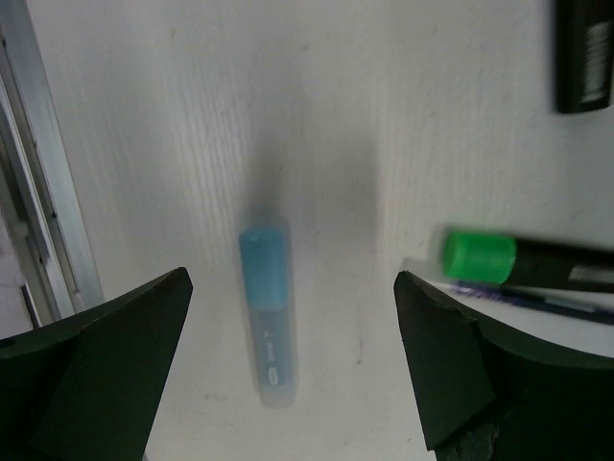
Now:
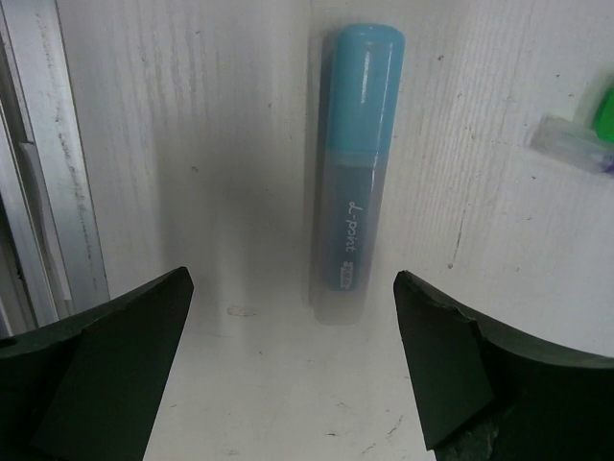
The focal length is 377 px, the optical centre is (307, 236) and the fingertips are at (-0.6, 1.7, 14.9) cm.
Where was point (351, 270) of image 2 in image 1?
[276, 372]
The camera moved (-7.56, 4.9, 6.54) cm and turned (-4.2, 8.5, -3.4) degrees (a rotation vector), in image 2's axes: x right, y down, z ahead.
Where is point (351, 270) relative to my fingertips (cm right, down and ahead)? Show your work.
Same point in image 1: (276, 372)
Lens distortion: small
Corrected for the turn = (276, 372) rotated by (4.2, -8.5, 3.4) degrees = (213, 341)
Shift in x = 213 - 351 = -138 px
Pixels from centre = 213 - 307 = -94 px
Depth = (focal length * move right - pixels from centre * move ahead) / shift = (377 * (-7.56) - (-94) * 6.54) / (-138) = (-2850.12 - (-614.76)) / (-138) = -2235.36 / (-138) = 16.2 cm
Right of the camera = (x - centre x) * depth / focal length = (351 - 307) * 16.2 / 377 = 1.9 cm
Down from the camera = (y - centre y) * depth / focal length = (270 - 236) * 16.2 / 377 = 1.5 cm
Offset = (right, down, depth) - fingertips = (1.9, 1.5, 16.2) - (-0.6, 1.7, 14.9) = (2.5, -0.2, 1.3) cm
Would the fingertips close on that exact spot? maybe
